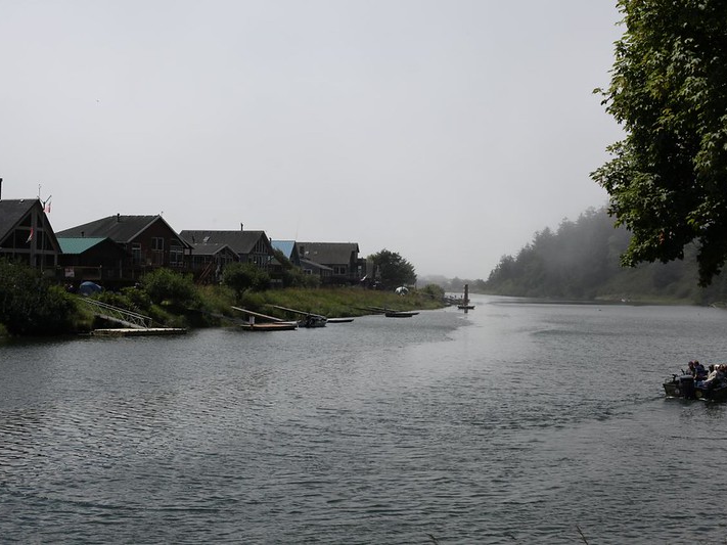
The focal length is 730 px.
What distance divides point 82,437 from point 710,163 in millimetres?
22389

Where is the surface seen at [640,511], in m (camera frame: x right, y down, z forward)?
(7.24, 6.25, 18.82)

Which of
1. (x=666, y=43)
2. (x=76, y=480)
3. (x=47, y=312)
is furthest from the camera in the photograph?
(x=47, y=312)

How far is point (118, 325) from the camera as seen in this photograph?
67.2 meters

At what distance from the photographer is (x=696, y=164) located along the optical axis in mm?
16143

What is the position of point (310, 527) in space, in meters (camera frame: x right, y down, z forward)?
(-1.29, 6.20, 17.74)

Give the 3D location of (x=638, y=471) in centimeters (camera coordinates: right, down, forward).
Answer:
(865, 627, 2266)

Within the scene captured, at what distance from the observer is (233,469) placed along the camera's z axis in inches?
894

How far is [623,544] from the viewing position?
54.4 feet

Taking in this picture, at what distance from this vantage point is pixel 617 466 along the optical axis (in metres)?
23.3

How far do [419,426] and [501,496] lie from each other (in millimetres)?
9254

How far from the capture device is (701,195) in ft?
59.6

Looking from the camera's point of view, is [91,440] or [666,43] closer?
[666,43]

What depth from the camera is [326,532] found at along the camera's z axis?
17.4 meters

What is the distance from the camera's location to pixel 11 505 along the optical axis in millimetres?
18935

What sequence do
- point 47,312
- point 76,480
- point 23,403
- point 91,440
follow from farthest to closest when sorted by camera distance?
point 47,312, point 23,403, point 91,440, point 76,480

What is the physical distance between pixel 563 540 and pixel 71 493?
1305 cm

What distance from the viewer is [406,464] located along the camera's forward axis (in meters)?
23.4

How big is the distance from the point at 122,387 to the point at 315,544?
79.5 feet

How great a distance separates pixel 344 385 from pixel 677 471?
68.3 ft

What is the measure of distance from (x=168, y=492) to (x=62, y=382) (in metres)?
20.8

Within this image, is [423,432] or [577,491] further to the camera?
[423,432]

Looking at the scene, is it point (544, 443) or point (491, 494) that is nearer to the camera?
point (491, 494)
